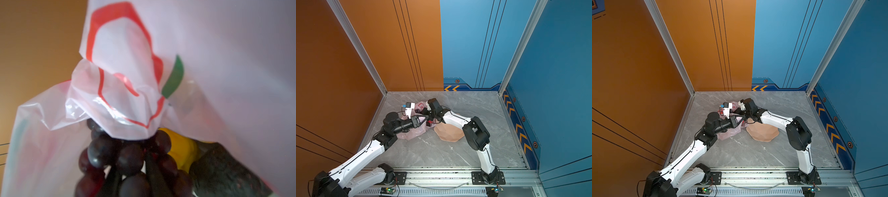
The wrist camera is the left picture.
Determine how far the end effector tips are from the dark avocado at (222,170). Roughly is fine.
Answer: about 10 centimeters
